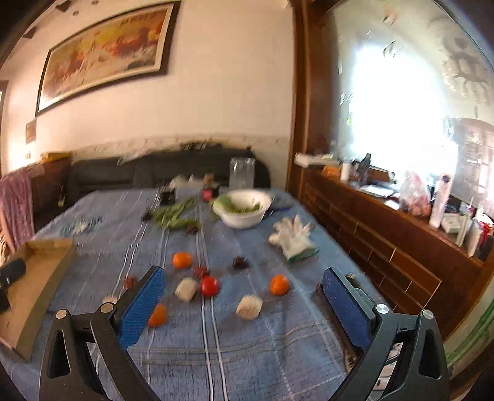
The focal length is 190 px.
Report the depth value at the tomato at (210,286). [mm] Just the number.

267

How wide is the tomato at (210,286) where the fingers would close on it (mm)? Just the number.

31

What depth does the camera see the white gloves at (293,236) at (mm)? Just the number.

413

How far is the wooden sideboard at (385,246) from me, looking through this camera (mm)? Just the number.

489

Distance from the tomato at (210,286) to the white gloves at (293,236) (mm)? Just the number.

226

